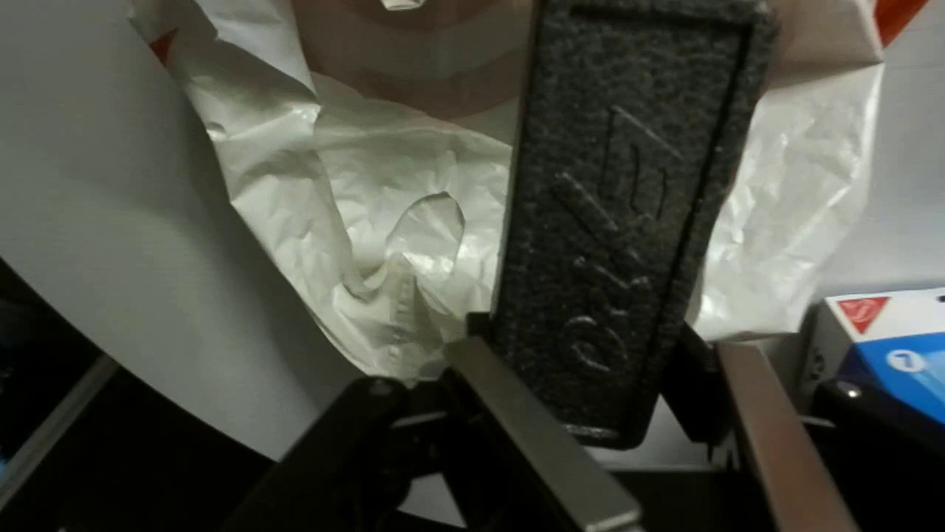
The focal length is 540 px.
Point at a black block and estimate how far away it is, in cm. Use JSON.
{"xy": [647, 72], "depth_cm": 11.6}
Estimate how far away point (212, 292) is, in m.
0.372
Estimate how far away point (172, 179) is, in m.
0.321
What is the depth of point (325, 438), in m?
0.097
